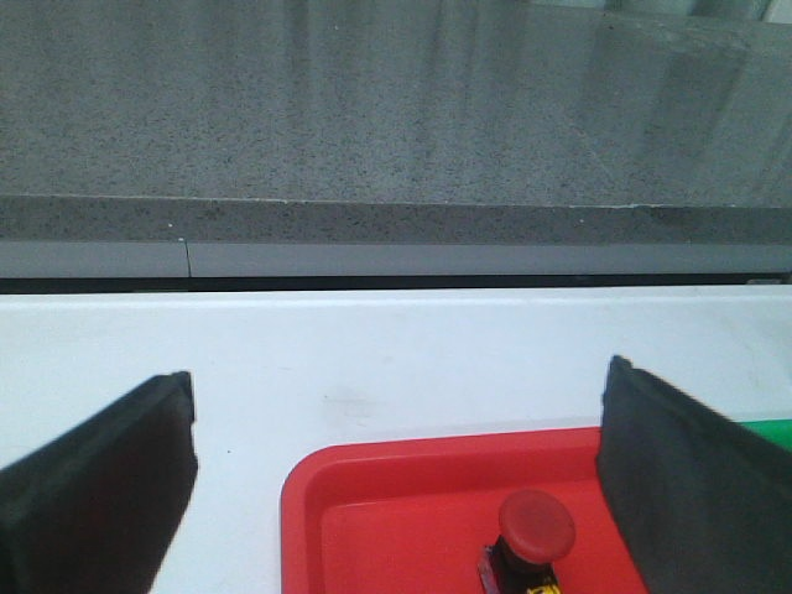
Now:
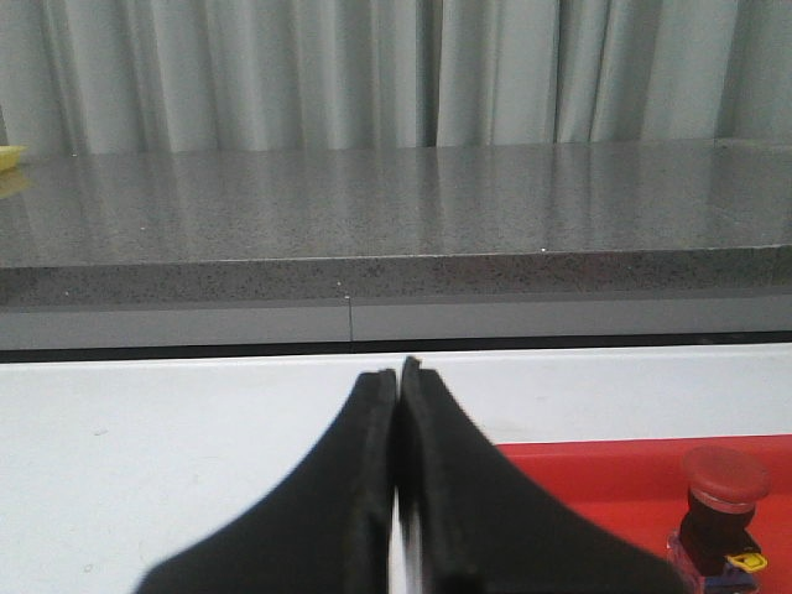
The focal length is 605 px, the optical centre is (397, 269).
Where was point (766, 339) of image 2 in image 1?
[607, 284]
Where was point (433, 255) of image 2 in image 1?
[283, 199]
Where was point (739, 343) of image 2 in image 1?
[582, 287]
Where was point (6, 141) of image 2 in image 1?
out of view
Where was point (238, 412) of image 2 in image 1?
[48, 383]
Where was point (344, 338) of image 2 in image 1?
[180, 274]
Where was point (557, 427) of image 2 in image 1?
[399, 400]
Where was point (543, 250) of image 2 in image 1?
[405, 199]
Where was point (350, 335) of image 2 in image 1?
[188, 272]
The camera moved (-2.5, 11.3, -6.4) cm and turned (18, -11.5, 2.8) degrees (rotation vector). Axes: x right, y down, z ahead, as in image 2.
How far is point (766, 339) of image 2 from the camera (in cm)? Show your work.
Match in image 1: (607, 284)
Lens distortion: small
Corrected for the turn = (607, 284) rotated by (-18, 11.5, -2.8) degrees = (780, 479)
Disparity in y = 479 - 339 = 140 px
Pixels from centre = 479 - 269 = 210 px
Depth = (focal length · move down - pixels from centre · move ahead) / disparity = (605 · 11.3 - 210 · (-6.4)) / 140 = (6836.5 - (-1344)) / 140 = 8180.5 / 140 = 58.4 cm
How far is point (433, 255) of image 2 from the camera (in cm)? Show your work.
Match in image 1: (283, 199)
Lens distortion: small
Corrected for the turn = (283, 199) rotated by (-18, 11.5, -2.8) degrees = (407, 394)
Disparity in y = 394 - 255 = 139 px
Pixels from centre = 394 - 269 = 125 px
Depth = (focal length · move down - pixels from centre · move ahead) / disparity = (605 · 11.3 - 125 · (-6.4)) / 139 = (6836.5 - (-800)) / 139 = 7636.5 / 139 = 54.9 cm
